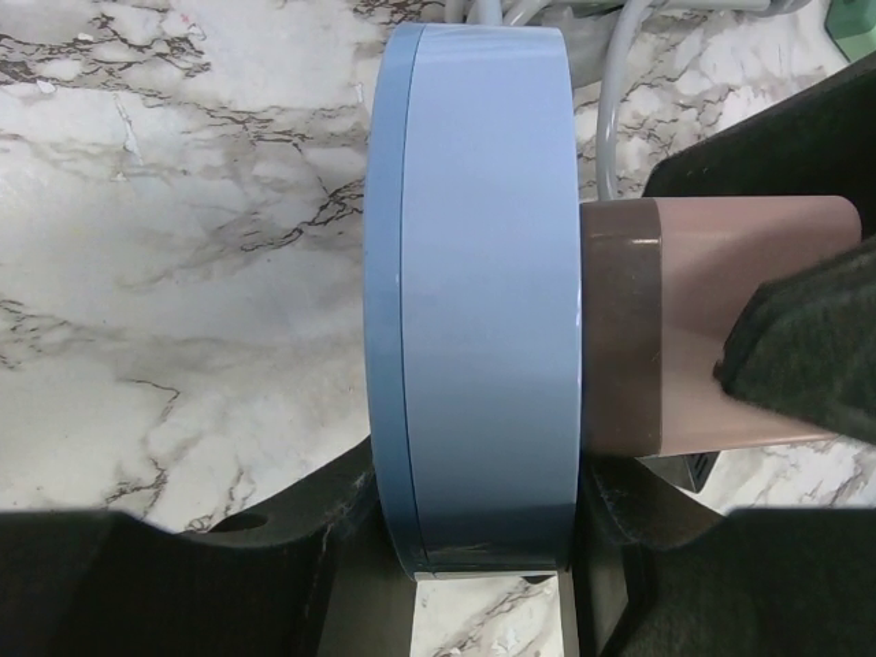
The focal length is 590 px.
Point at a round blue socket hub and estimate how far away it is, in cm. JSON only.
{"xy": [471, 188], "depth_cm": 7.6}
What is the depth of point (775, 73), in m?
0.355
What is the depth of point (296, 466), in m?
0.218
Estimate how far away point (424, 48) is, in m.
0.085
